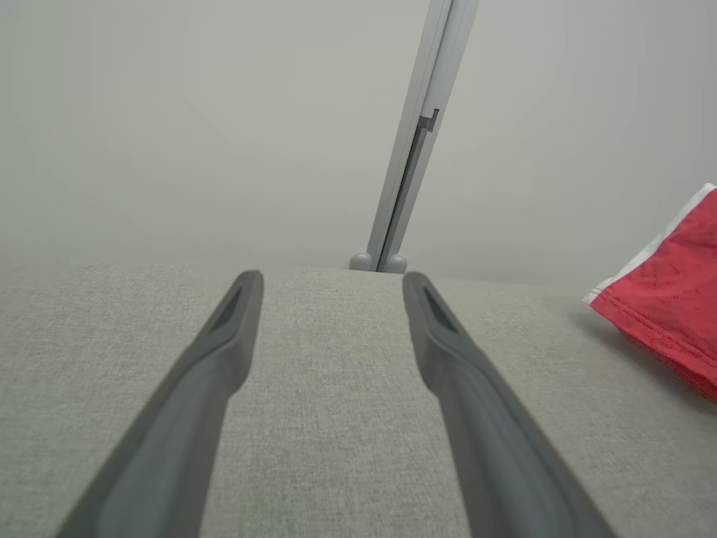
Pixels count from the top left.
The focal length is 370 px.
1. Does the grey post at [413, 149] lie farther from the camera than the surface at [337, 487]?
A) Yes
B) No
A
